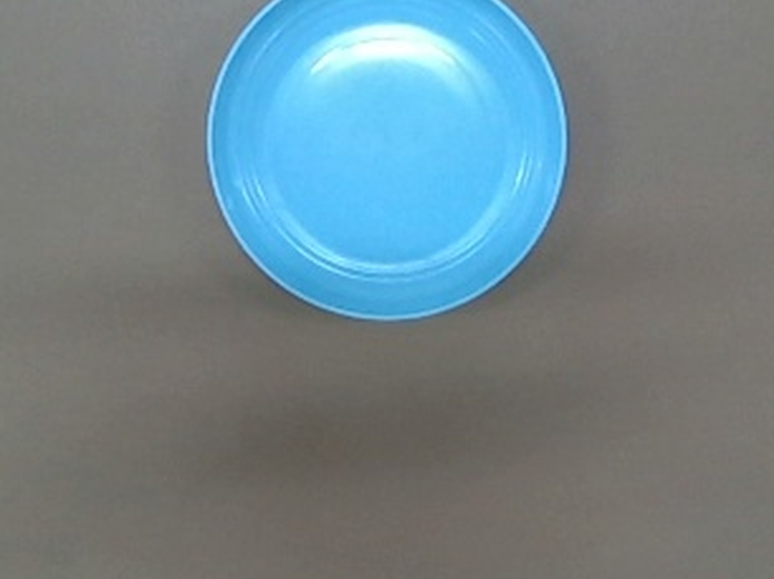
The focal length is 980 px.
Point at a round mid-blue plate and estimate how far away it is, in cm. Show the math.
Position in the image: (385, 120)
Endpoints: (208, 140), (565, 140)
Span in pixels = 565 − 208 = 357 px
Physical span ≈ 19.6 cm
Distance from the camera = focal length × physical span / span in pixels = 980 × 19.6 / 357 = 53.8 cm
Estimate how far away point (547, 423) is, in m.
0.60
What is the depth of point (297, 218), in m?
0.56
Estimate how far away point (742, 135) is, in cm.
57.0
